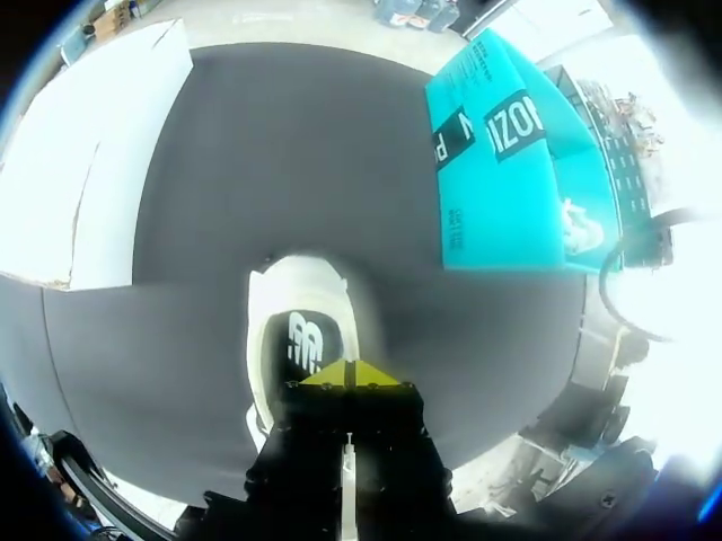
1. Which sits further from the lens, the point at [522, 211] or the point at [251, 269]?
[A] the point at [522, 211]
[B] the point at [251, 269]
[B] the point at [251, 269]
2. How far does the camera sit from the teal shoebox seen at [508, 158]?
[A] 16.3 cm
[B] 8.1 cm
[A] 16.3 cm
3. camera to the point at [364, 179] distance pls
[A] 24.5 cm
[B] 15.0 cm
[A] 24.5 cm
4. what is distance of the point at [194, 370] to the camera
[A] 9.4 cm
[B] 19.1 cm
[C] 6.6 cm
[D] 13.4 cm
[B] 19.1 cm
5. Find out if the point at [326, 152] is farther than 40 cm from the camera
[A] No
[B] Yes
[A] No
6. What distance is there between the point at [194, 370] and the teal shoebox seen at [508, 158]?
[A] 36.6 cm
[B] 20.8 cm
[A] 36.6 cm
7. How far into the scene is the point at [230, 214], counting from the camera?
[A] 12.3 cm
[B] 33.9 cm
[C] 20.4 cm
[C] 20.4 cm
8. Taking depth into account, what's the distance between the point at [326, 152] and the point at [474, 452]?
[A] 101.4 cm
[B] 55.9 cm
[B] 55.9 cm
